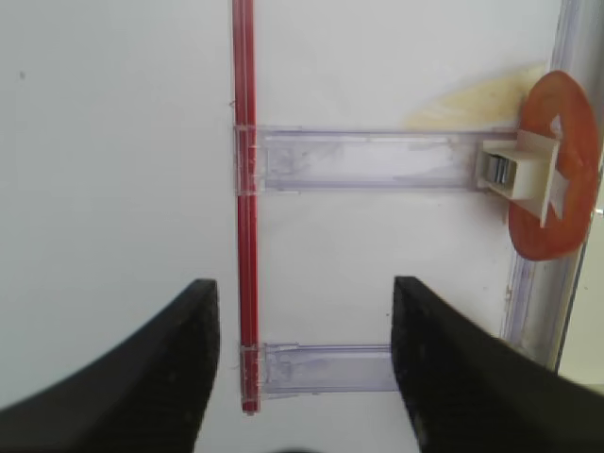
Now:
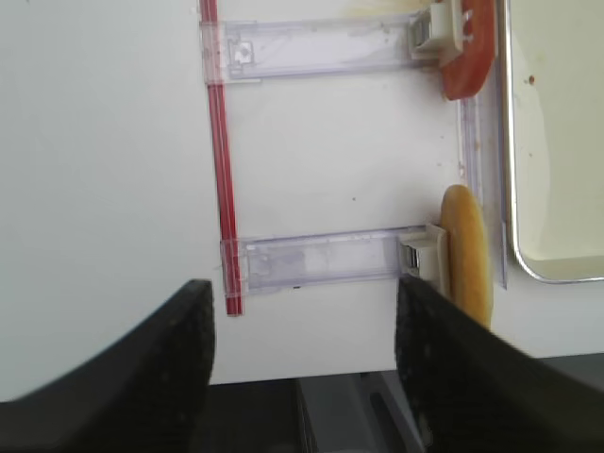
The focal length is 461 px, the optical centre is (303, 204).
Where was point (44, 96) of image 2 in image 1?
[47, 192]
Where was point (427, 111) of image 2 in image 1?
[482, 236]
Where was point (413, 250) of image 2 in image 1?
hidden
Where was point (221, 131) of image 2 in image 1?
[250, 241]
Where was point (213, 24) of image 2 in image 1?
[250, 127]
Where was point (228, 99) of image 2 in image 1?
[261, 208]
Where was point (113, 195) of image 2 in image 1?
[127, 298]
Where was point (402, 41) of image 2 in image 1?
[468, 160]
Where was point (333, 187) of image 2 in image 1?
[367, 303]
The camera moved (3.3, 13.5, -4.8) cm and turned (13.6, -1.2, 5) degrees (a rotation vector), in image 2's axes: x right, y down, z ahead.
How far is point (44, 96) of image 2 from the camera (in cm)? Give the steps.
Match in image 1: (47, 192)
Lens distortion: small
Without the rotation = (47, 192) rotated by (-13.6, 1.2, -5) degrees = (57, 325)
Disparity in y = 325 - 96 = 229 px
Pixels from centre = 325 - 204 = 121 px
Depth = (focal length * move down - pixels from centre * move ahead) / disparity = (461 * 13.5 - 121 * (-4.8)) / 229 = (6223.5 - (-580.8)) / 229 = 6804.3 / 229 = 29.7 cm
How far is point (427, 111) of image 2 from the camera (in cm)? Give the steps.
Match in image 1: (482, 236)
Lens distortion: small
Without the rotation = (482, 236) rotated by (-13.6, 1.2, -5) degrees = (508, 333)
Disparity in y = 333 - 111 = 222 px
Pixels from centre = 333 - 204 = 129 px
Depth = (focal length * move down - pixels from centre * move ahead) / disparity = (461 * 13.5 - 129 * (-4.8)) / 222 = (6223.5 - (-619.2)) / 222 = 6842.7 / 222 = 30.8 cm
